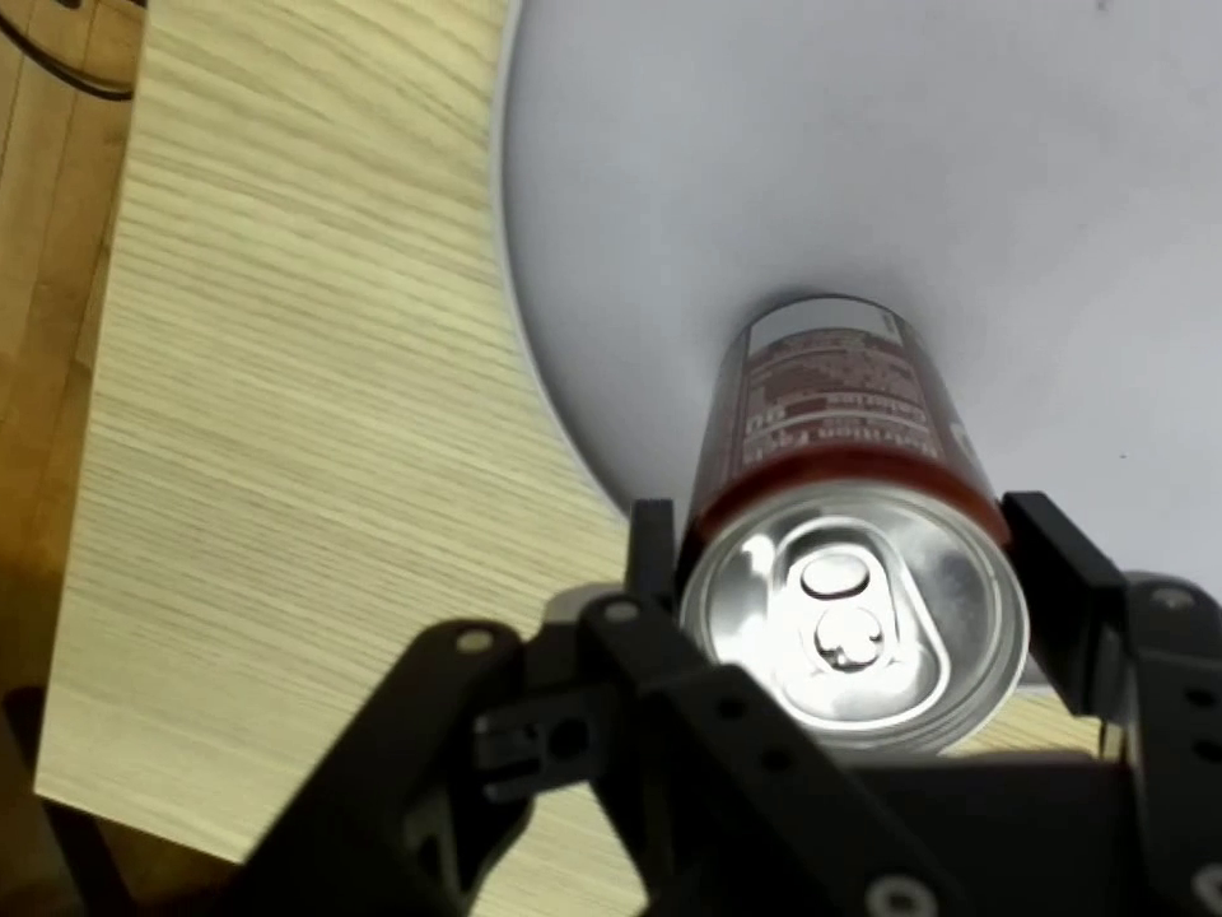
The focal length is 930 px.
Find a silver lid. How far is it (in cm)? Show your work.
Pixel: (856, 594)
Opposite edges: (744, 513), (996, 708)
Size in pixels = √((996 - 744)² + (708 - 513)²) = 319 px
Physical size ≈ 5.1 cm
Distance = focal length · physical size / size in pixels = 930 · 5.1 / 319 = 14.9 cm
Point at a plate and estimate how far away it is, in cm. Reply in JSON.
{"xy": [1144, 189], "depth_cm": 21.8}
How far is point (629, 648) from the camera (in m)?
0.111
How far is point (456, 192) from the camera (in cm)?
23.6
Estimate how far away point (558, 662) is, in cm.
11.9
